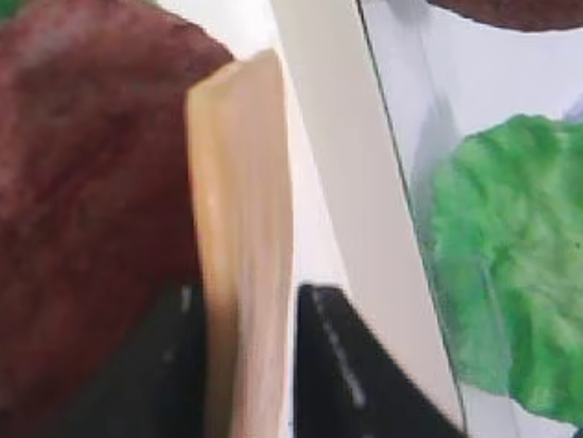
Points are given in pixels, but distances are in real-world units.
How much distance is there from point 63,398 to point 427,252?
164 mm

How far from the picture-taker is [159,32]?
17.3 cm

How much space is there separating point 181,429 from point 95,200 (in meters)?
0.081

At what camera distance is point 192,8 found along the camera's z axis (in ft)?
0.773

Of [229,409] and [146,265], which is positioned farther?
[146,265]

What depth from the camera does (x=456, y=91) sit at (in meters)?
0.330

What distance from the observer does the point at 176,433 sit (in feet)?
0.291

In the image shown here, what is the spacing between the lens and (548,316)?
32.5 cm

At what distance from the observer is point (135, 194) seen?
0.172 metres

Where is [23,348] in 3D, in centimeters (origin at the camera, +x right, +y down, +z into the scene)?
(-4.6, 2.2, 15.7)

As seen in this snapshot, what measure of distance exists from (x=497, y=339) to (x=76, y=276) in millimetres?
201

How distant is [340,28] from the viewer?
25.7cm

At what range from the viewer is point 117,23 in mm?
165

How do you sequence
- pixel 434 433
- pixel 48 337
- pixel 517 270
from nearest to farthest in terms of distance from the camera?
pixel 434 433 → pixel 48 337 → pixel 517 270

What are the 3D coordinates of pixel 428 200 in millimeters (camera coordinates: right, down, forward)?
(47, -7, 312)

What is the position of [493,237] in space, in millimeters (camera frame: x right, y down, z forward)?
(69, 6, 317)

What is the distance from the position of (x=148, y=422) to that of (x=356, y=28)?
0.189 m

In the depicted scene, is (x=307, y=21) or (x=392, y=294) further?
(x=392, y=294)

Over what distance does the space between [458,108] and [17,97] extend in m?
0.210

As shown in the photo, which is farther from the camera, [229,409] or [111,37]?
[111,37]

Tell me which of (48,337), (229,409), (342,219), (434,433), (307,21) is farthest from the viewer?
(342,219)

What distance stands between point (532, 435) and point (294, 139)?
185 mm

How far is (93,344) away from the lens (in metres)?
0.168
